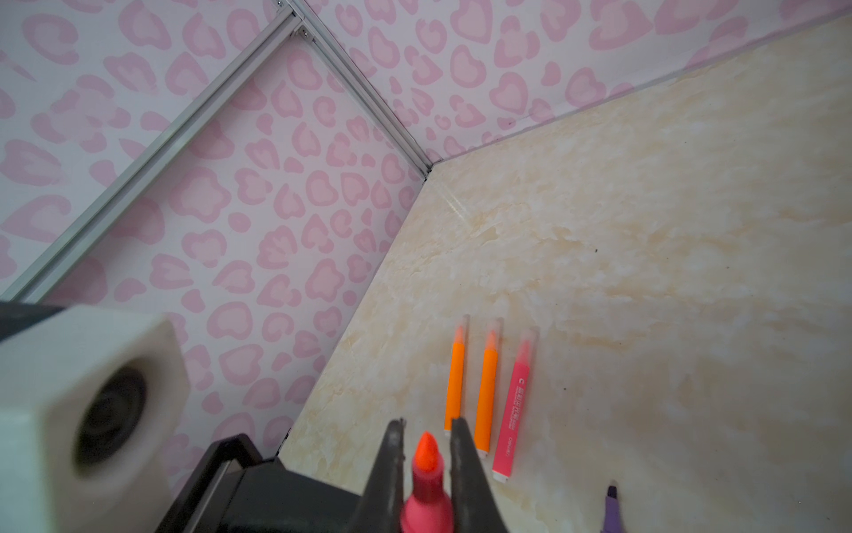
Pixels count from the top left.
How far does the TCP still need to travel forward to reach the level of the pink-red pen at (514, 407)? Tell me briefly.
=> The pink-red pen at (514, 407): 5.2 inches.
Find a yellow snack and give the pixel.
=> I'd need a view that shows the yellow snack, and this one doesn't.
